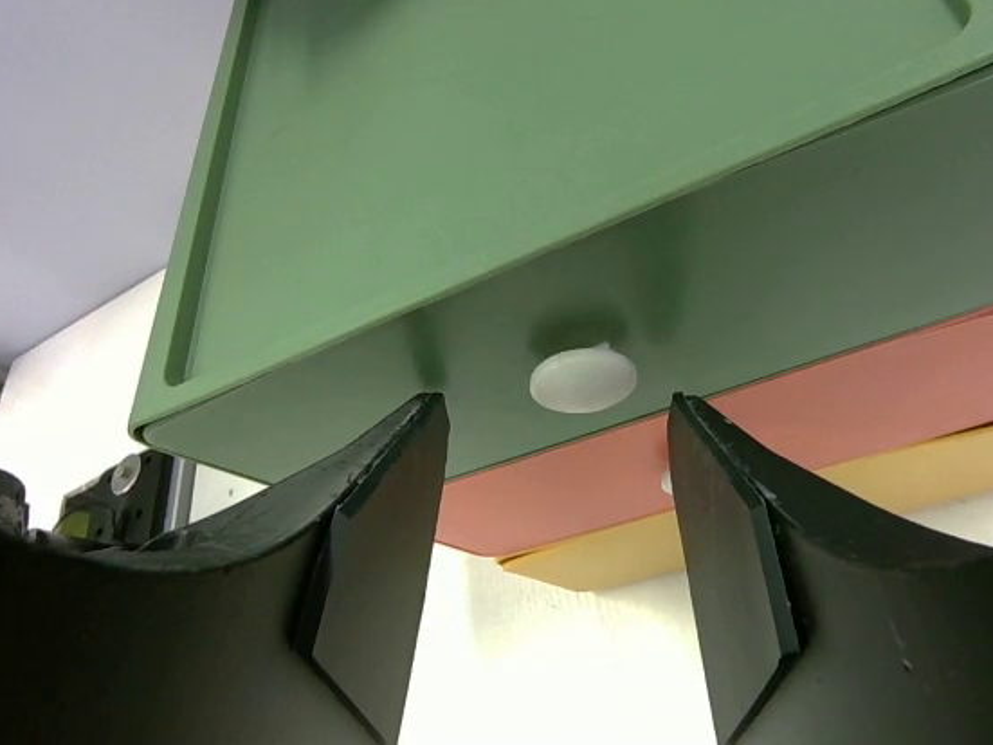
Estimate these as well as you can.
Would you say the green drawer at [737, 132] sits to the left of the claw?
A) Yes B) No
B
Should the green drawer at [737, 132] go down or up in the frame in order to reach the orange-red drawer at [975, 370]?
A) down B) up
A
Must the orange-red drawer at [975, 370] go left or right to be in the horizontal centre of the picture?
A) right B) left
B
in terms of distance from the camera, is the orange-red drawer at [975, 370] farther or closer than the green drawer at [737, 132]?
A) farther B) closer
A
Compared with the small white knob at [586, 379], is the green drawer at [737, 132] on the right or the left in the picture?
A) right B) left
A
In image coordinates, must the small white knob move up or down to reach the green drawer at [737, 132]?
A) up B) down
A
